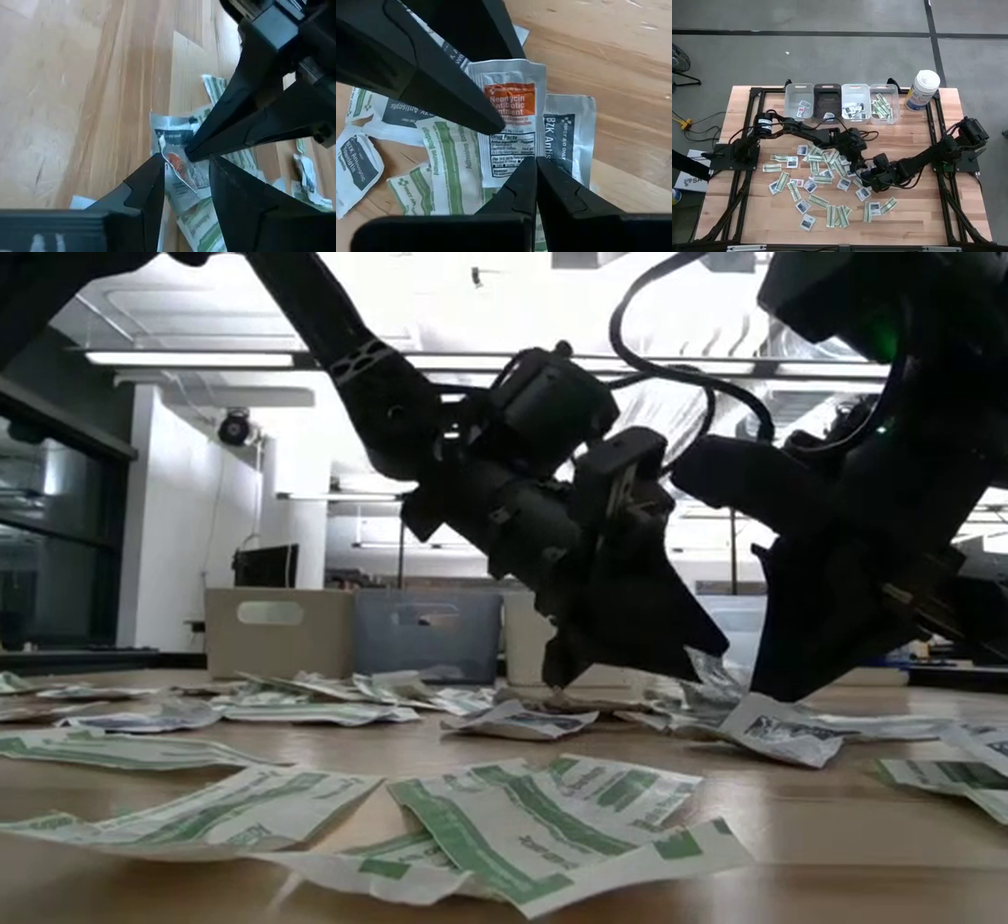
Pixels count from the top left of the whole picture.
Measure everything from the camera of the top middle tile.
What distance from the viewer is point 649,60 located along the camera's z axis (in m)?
0.097

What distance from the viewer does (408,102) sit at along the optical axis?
80 millimetres

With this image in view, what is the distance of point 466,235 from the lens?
35mm

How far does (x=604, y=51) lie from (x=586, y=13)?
22 millimetres

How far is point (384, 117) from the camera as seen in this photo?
0.478 ft

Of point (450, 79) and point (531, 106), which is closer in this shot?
point (450, 79)

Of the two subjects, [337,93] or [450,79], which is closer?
[450,79]

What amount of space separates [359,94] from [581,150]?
151mm

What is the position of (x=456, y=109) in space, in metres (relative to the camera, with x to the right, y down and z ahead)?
(-0.016, -0.006, 0.078)

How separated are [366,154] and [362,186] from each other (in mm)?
21

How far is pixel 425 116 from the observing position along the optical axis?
134mm

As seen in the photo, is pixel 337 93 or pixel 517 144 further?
pixel 337 93

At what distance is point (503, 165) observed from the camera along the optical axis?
10.4 centimetres

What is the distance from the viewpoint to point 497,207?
0.061 metres

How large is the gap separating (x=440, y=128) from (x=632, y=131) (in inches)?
3.87

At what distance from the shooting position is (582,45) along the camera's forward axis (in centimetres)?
10.9

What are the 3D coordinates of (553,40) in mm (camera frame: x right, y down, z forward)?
(25, -44, 115)
